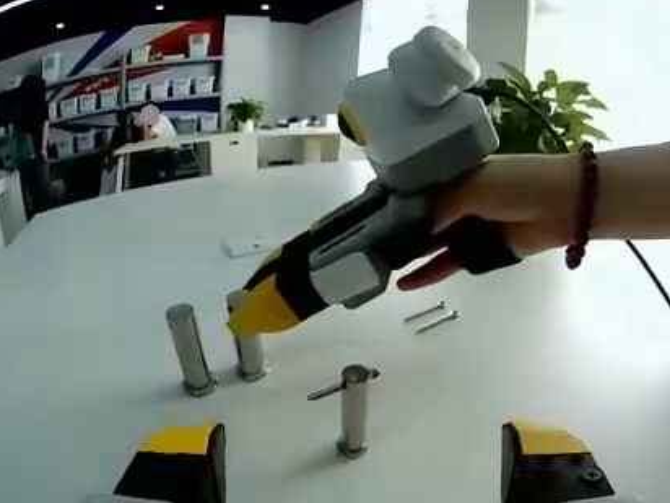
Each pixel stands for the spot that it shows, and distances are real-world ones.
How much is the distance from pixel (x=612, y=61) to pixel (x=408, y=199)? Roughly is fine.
2.7 meters
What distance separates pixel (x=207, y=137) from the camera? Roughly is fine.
2.6 meters
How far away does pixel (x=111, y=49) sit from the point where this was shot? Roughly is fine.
3.7 meters
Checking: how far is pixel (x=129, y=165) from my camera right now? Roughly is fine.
3.2 meters
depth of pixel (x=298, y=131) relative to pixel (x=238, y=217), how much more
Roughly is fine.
2.6 meters
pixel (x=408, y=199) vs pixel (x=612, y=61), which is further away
pixel (x=612, y=61)
